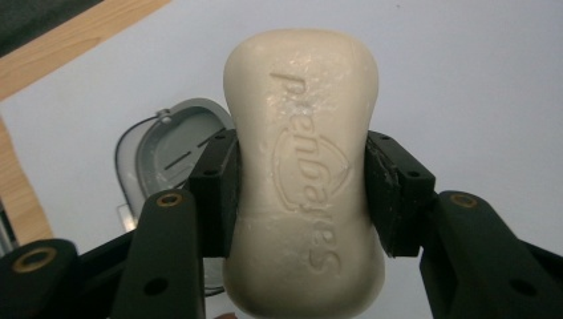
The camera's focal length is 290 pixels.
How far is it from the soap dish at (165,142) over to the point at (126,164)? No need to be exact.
3 centimetres

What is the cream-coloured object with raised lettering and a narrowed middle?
A bar of soap

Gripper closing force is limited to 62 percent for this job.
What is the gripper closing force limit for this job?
The gripper closing force is limited to 62 percent.

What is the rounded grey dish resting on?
The grey dish is resting on a white sheet that covers part of a wooden surface.

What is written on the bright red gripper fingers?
The gripper fingers are black, not red, and no writing is visible on them.

